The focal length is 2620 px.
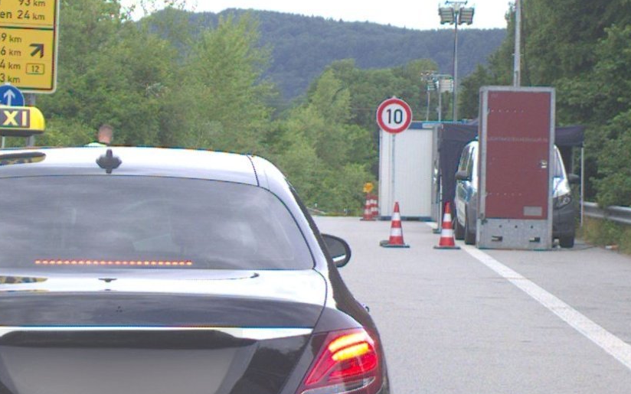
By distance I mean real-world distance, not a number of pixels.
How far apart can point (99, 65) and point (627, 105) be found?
1359cm

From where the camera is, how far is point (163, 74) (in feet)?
216

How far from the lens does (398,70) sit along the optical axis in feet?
144

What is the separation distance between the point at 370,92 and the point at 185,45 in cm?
2162

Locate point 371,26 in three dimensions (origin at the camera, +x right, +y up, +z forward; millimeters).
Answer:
(929, 2848, 44075)

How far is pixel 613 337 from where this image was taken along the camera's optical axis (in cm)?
2152

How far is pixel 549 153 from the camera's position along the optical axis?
1715 inches

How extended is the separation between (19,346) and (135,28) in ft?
193

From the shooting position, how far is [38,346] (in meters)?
7.69

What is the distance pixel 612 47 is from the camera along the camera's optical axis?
205ft

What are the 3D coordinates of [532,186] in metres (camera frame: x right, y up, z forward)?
(3.60, 0.17, 43.56)

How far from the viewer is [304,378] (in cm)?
769

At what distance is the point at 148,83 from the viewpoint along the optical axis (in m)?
63.4

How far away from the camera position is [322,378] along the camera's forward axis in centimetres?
770

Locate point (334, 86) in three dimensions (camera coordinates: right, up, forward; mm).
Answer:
(310, 1840, 44053)
